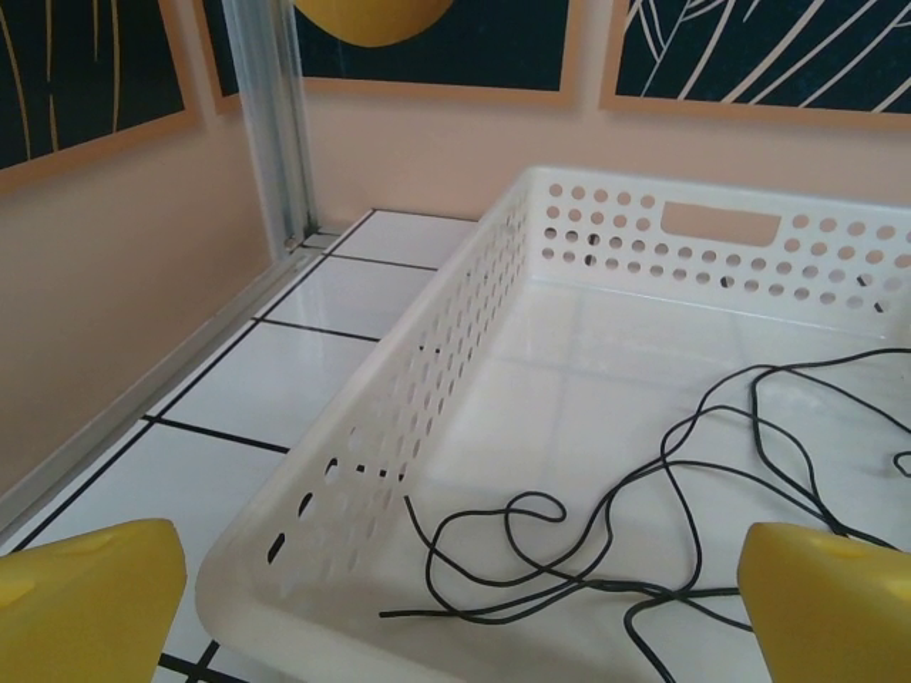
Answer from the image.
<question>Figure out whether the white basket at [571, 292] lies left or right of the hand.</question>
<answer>right</answer>
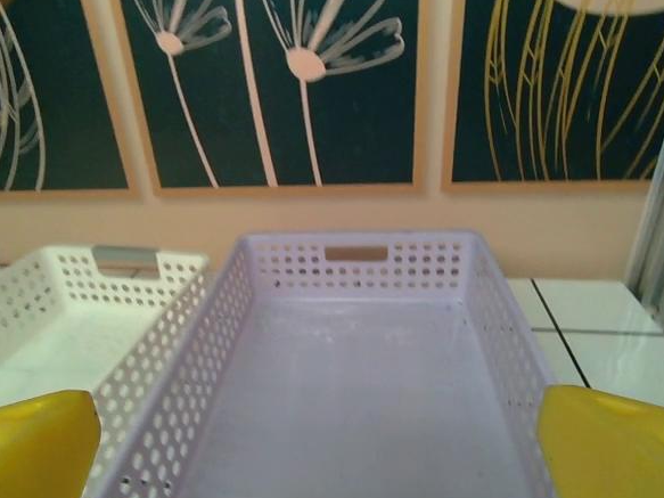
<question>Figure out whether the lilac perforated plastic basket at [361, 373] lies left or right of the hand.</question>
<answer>right</answer>
